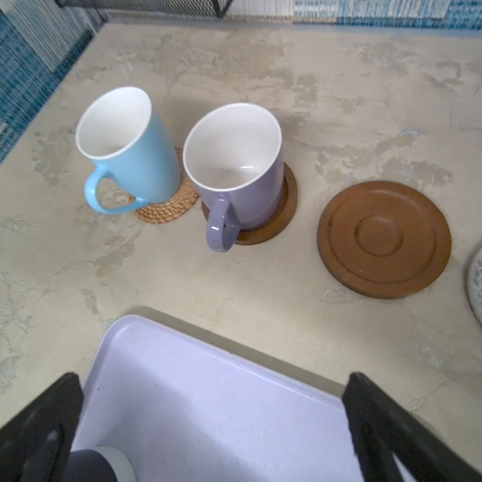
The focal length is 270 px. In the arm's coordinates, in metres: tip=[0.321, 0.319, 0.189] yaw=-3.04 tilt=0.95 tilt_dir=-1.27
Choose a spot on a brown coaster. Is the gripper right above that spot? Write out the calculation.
Brown coaster: pixel (382, 231)
Spot straight below the gripper: (263, 384)
Gap right in the image ≈ 0.124 m
Gap up in the image ≈ 0.120 m
Image right, in the arm's axes = (cos(yaw), sin(yaw)) = (cos(-3.04), sin(-3.04)) = (-0.995, -0.101)
Image up, in the arm's axes = (-sin(yaw), cos(yaw)) = (0.101, -0.995)
Move = gap right * image right + gap up * image up = 0.124 * (-0.995, -0.101) + 0.120 * (0.101, -0.995) = (-0.111, -0.132) m
Goal = tip + move = (0.321, 0.319) + (-0.111, -0.132) = (0.210, 0.187) m
Distance to move = sqrt((-0.111)^2 + (-0.132)^2) = 0.172 m
Lined up (within 0.02 m)? 0.172 >= 0.02, so no
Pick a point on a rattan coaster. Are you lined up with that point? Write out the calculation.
Rattan coaster: pixel (157, 213)
Spot straight below the gripper: (263, 384)
Gap right in the image ≈ -0.115 m
Gap up in the image ≈ 0.180 m
Image right, in the arm's axes = (cos(yaw), sin(yaw)) = (cos(-3.04), sin(-3.04)) = (-0.995, -0.101)
Image up, in the arm's axes = (-sin(yaw), cos(yaw)) = (0.101, -0.995)
Move = gap right * image right + gap up * image up = -0.115 * (-0.995, -0.101) + 0.180 * (0.101, -0.995) = (0.133, -0.167) m
Goal = tip + move = (0.321, 0.319) + (0.133, -0.167) = (0.454, 0.152) m
Distance to move = sqrt(0.133^2 + (-0.167)^2) = 0.213 m
Lined up (within 0.02 m)? 0.213 >= 0.02, so no
